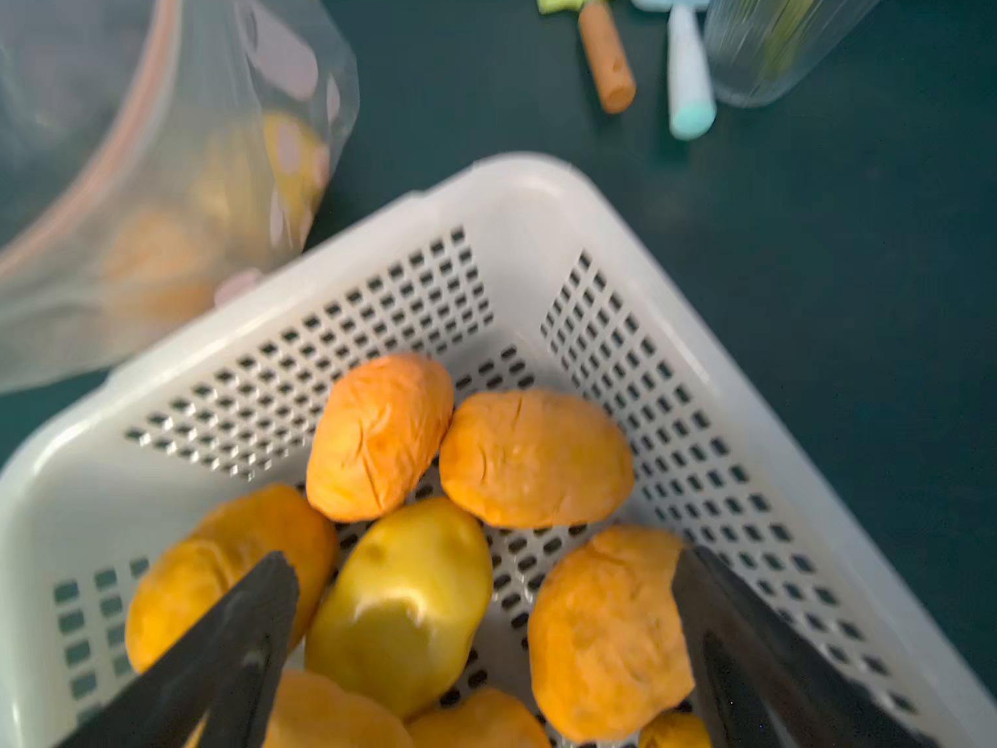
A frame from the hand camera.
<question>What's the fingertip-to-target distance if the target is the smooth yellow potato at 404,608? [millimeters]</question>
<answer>About 117 mm from the smooth yellow potato at 404,608.</answer>
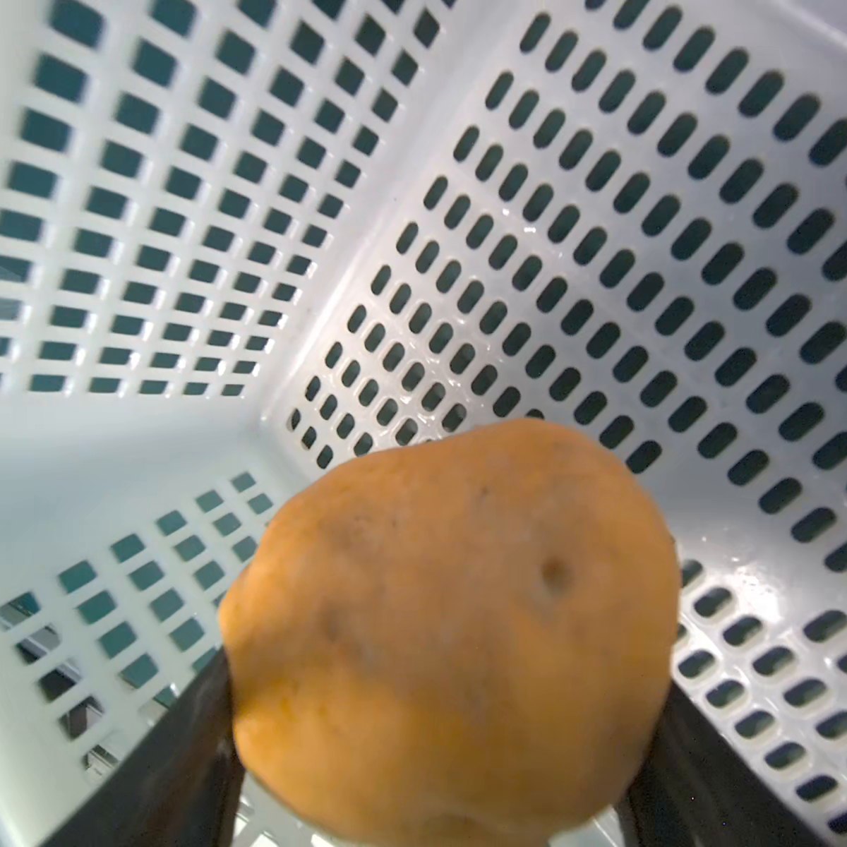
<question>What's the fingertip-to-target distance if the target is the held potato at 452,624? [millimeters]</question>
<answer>About 33 mm from the held potato at 452,624.</answer>
